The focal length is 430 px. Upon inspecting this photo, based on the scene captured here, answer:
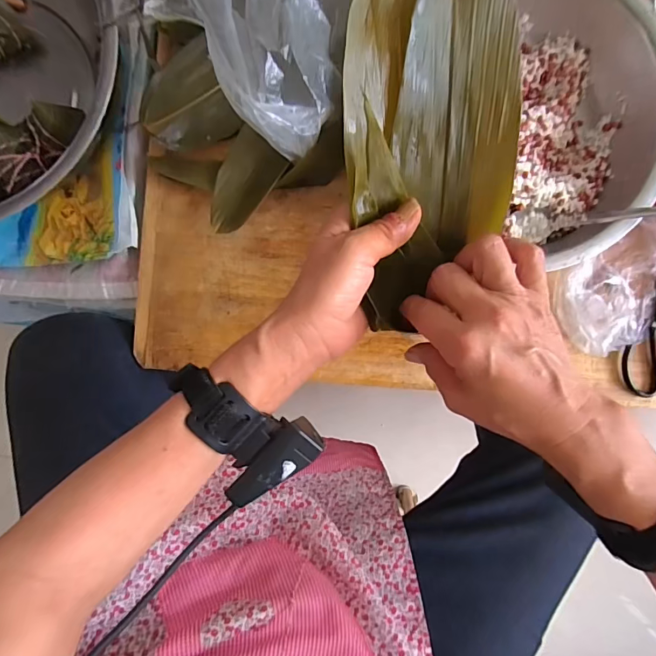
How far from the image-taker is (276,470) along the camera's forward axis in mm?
283

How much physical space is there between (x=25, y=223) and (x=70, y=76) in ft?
0.632

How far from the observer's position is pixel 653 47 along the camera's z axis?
1.392 ft

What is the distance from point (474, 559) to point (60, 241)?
22.65 inches

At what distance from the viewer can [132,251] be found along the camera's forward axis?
515mm

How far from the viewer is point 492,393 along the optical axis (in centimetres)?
25.7

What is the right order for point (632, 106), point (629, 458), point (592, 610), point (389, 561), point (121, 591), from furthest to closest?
point (592, 610) > point (632, 106) > point (389, 561) > point (121, 591) > point (629, 458)

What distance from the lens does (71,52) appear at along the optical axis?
557 millimetres

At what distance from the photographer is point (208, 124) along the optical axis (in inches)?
19.16

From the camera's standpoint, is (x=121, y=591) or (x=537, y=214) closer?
(x=121, y=591)

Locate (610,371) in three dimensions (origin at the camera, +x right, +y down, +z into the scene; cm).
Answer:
(32.6, 5.2, 48.6)

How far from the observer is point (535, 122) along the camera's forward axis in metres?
0.468

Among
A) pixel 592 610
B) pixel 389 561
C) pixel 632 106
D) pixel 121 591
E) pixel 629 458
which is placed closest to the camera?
pixel 629 458

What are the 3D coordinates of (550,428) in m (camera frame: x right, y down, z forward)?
(0.132, 0.060, 0.248)

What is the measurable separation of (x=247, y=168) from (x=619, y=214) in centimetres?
39.0

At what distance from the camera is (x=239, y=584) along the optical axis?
351 millimetres

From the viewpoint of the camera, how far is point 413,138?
0.281m

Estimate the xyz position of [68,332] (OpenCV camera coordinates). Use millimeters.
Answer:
(-276, 7, 464)

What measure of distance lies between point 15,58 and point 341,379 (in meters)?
0.567

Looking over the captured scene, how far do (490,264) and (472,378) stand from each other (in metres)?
0.073

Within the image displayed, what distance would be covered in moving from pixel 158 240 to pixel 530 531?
19.57 inches

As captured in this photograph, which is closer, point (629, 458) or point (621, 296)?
point (629, 458)

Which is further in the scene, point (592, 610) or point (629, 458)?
point (592, 610)
